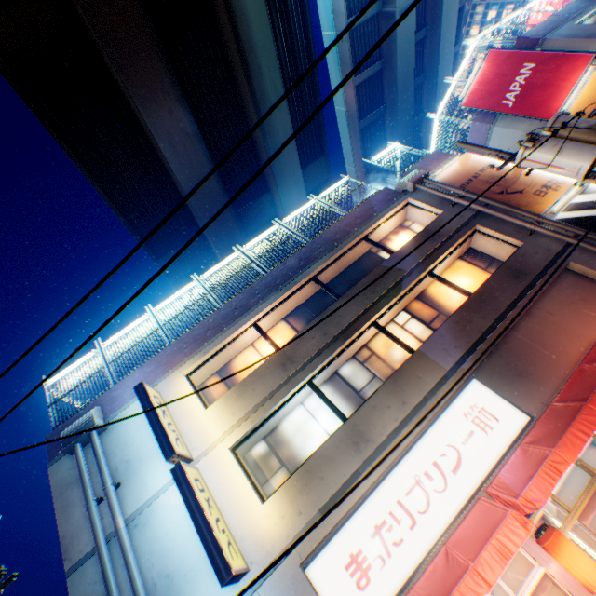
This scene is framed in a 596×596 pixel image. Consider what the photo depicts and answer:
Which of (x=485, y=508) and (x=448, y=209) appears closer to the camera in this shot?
(x=485, y=508)

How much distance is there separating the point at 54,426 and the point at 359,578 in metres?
9.94

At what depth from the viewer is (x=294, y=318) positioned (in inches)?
448

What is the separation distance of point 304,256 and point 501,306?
22.4 feet

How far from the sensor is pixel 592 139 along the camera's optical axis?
7.75m

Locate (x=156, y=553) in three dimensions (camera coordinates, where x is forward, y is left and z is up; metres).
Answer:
(6.83, 3.23, -5.86)

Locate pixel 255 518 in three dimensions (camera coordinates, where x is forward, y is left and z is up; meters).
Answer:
(6.86, 0.98, -5.07)

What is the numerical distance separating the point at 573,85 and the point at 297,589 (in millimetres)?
20062

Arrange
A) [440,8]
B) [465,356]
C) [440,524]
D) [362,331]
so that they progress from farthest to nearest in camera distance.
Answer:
[440,8] → [362,331] → [465,356] → [440,524]

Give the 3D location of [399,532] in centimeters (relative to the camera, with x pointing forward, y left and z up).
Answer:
(638, -218, -501)

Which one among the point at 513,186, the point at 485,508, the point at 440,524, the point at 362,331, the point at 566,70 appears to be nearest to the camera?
the point at 485,508

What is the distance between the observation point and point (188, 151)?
18.3m

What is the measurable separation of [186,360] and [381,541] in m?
7.25

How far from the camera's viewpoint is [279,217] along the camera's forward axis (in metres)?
27.2

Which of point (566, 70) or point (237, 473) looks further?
point (566, 70)

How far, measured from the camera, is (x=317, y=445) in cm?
850

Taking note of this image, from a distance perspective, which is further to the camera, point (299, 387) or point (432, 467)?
point (299, 387)

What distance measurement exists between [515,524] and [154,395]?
8772mm

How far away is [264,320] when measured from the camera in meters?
10.9

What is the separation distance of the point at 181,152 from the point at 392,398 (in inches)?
714

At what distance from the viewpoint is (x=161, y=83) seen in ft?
51.6

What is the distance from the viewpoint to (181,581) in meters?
6.44

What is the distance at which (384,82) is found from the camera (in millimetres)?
25359
